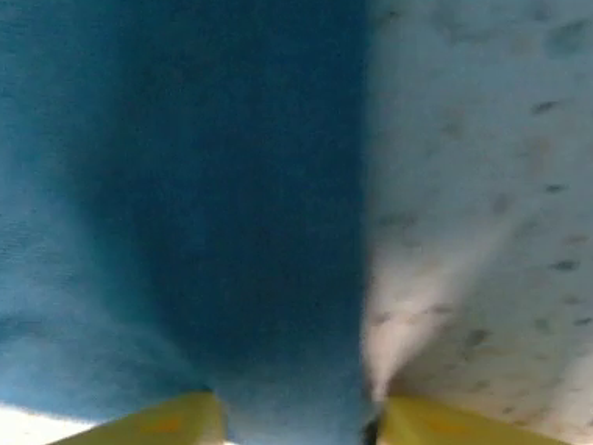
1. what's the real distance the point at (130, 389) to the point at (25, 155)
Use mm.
Around 41 millimetres.
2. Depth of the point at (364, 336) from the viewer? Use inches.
Around 3.2 inches.
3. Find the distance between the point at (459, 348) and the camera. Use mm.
Around 82 millimetres.
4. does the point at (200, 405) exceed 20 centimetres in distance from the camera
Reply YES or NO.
NO.
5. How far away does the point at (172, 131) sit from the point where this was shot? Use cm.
Around 6.8 centimetres.
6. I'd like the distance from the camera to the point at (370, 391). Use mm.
Around 89 millimetres.
